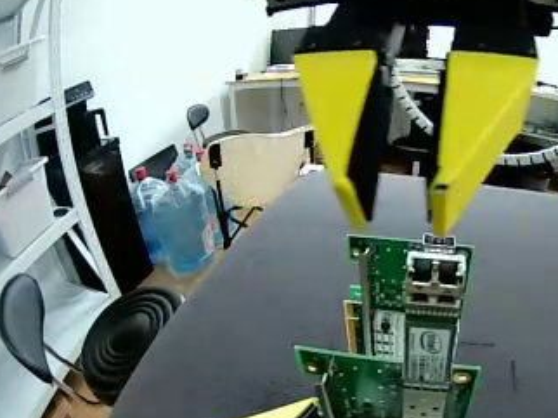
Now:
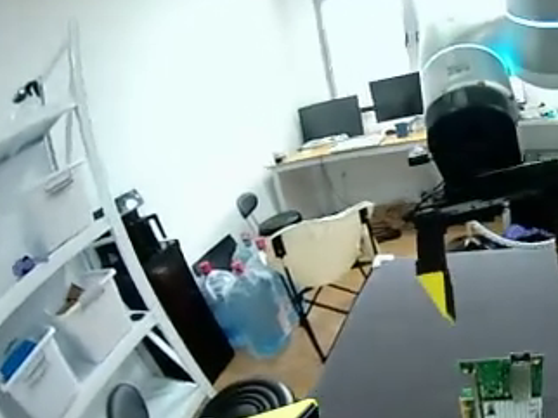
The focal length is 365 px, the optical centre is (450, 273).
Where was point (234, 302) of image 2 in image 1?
[161, 213]
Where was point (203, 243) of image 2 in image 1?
[145, 150]
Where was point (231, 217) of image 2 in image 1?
[178, 128]
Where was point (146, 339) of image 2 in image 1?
[65, 237]
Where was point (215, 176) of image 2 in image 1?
[173, 86]
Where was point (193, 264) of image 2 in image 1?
[129, 168]
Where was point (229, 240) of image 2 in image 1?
[172, 149]
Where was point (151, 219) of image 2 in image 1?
[97, 114]
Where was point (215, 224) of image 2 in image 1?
[162, 133]
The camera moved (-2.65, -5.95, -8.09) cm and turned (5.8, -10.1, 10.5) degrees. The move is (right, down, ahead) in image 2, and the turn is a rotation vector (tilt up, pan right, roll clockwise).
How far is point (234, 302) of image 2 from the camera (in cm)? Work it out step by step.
Same point in image 1: (161, 213)
Lens distortion: too large to triangulate
Estimated depth: about 158.3 cm
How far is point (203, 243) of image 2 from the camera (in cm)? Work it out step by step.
Same point in image 1: (145, 150)
Lens distortion: too large to triangulate
Estimated depth: about 195.8 cm
